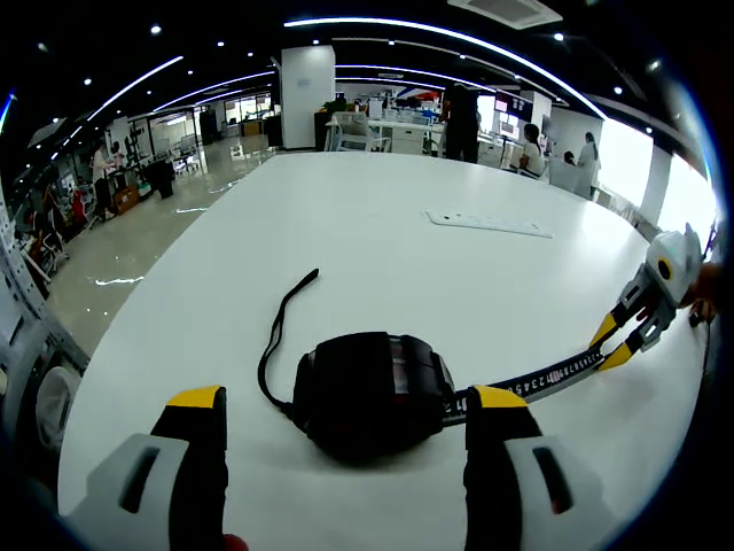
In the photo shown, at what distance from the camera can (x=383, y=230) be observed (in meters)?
0.35

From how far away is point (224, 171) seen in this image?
134.19 inches

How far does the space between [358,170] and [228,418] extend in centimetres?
62.4

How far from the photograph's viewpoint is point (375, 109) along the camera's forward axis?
4.14 meters

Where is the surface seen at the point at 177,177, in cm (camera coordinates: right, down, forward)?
(-355.4, -203.2, 351.7)

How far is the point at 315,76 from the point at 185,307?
5.56 meters

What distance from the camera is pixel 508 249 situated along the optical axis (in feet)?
1.09

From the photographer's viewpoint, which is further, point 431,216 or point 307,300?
point 431,216

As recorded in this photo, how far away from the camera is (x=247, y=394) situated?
0.523 ft

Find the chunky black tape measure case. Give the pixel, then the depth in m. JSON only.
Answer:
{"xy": [371, 392], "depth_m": 0.091}

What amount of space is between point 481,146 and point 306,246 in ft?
11.43

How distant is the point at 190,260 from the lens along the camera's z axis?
0.952 ft

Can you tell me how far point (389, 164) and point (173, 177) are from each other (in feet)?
15.48

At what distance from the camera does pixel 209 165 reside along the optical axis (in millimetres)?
3784

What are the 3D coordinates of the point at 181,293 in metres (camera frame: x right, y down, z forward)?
(-0.211, 0.016, 0.238)

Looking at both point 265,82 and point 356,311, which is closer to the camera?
point 356,311

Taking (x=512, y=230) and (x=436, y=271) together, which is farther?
(x=512, y=230)

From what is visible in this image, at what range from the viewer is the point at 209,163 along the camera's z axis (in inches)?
152.55
